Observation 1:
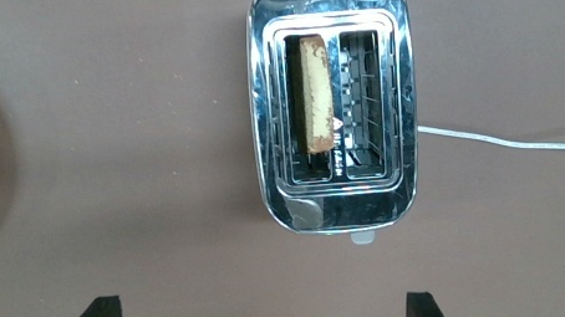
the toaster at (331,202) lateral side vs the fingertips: Right
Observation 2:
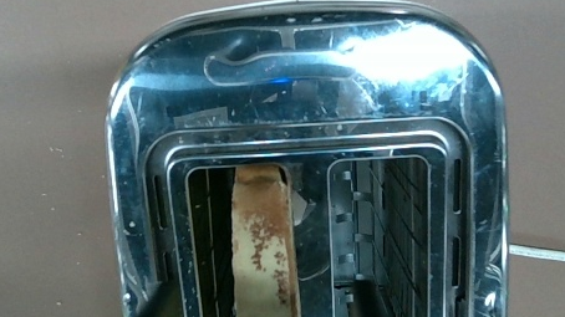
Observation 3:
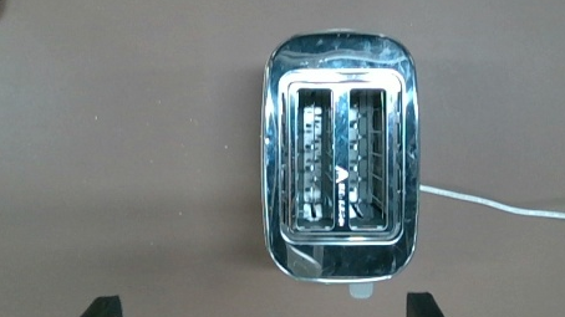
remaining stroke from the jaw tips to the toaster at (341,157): 31.1 cm
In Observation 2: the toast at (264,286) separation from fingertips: 1.9 cm
